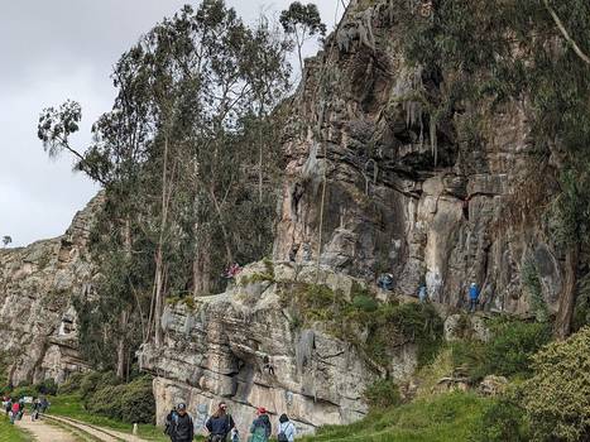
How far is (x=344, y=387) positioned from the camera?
2615 centimetres

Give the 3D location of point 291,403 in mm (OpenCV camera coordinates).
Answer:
(-160, 7403, 27297)

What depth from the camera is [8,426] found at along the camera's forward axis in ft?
102

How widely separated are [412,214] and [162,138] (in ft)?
59.7

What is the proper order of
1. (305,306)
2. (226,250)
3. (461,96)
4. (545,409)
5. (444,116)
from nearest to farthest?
(545,409)
(461,96)
(305,306)
(444,116)
(226,250)

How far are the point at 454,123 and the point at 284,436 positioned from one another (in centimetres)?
2504

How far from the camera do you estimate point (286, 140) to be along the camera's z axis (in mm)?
52296

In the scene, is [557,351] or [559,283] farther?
[559,283]

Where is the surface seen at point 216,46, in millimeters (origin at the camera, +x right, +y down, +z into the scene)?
(-5500, -12273, 47003)

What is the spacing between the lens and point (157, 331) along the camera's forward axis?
39452 millimetres

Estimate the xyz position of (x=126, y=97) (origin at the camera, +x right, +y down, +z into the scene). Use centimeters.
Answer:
(-1183, -867, 4690)

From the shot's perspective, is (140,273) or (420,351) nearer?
(420,351)

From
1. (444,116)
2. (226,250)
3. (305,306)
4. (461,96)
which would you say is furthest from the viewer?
(226,250)

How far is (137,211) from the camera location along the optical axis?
46.9 metres

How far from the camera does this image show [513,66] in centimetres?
2163

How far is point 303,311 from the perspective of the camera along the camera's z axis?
28.1 meters

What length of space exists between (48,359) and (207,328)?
2044 inches

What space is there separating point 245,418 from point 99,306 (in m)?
28.1

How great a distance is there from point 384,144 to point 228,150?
45.7ft

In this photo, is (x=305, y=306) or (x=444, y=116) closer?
(x=305, y=306)

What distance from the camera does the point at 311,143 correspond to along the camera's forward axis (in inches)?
1706

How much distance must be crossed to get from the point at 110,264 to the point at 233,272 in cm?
1507

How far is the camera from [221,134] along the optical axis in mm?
47049
